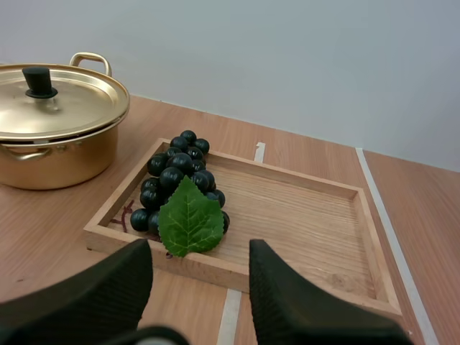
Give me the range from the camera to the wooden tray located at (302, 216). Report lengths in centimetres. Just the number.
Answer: 30.5
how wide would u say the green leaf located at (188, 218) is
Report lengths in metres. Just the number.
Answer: 0.054
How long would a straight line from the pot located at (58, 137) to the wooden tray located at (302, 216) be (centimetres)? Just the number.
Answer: 24.8
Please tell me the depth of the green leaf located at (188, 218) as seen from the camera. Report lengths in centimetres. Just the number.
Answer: 22.1
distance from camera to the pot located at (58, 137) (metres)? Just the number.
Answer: 0.238
